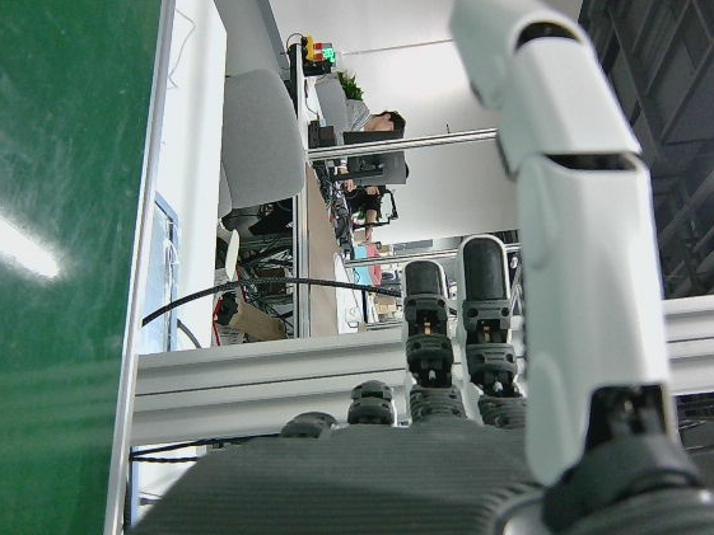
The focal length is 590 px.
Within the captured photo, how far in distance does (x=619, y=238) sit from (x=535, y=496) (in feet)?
0.11

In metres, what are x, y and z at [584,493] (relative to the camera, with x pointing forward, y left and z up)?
(0.064, -0.025, -0.025)

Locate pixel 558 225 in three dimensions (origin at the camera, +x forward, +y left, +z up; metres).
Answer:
(0.072, -0.025, 0.005)

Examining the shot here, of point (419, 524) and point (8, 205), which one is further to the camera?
point (8, 205)

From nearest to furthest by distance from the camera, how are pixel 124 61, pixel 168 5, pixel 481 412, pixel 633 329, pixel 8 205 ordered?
pixel 633 329, pixel 481 412, pixel 8 205, pixel 124 61, pixel 168 5

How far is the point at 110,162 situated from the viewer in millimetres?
308

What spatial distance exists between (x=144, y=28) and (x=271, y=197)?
5.118ft

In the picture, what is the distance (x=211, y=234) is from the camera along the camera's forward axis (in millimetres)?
1269

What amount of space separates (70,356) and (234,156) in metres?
1.61

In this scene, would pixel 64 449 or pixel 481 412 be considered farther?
pixel 64 449

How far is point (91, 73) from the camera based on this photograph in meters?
0.30

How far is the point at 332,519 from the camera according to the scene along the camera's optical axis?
0.242ft

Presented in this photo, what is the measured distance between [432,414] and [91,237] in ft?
0.62

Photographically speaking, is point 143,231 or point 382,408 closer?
point 382,408

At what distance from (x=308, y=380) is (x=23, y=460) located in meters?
0.18

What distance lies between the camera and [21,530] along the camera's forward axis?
0.21 m

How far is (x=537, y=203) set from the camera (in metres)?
0.07

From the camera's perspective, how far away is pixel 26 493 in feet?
0.71

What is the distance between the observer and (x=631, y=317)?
0.216 feet

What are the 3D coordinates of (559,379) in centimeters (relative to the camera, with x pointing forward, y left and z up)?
(6.8, -2.3, -1.3)

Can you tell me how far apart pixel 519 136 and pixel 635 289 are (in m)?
0.03

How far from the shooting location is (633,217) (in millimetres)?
70

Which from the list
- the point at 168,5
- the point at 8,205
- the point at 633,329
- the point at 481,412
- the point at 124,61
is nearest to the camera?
the point at 633,329
